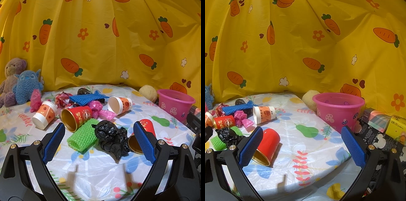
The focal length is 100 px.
1. I wonder if the pink bucket at (339, 111) is further away from the camera than the fallen red cup at (267, 148). Yes or no?
Yes.
2. So is pixel (336, 113) further from the camera than 200 mm, would you say? Yes or no?
Yes.
3. Is pixel (353, 167) less than 350 mm from the camera? Yes or no?
Yes.
4. The pink bucket at (339, 111) from the fallen red cup at (267, 148), distance? Tell me briefly.
My estimate is 260 mm.
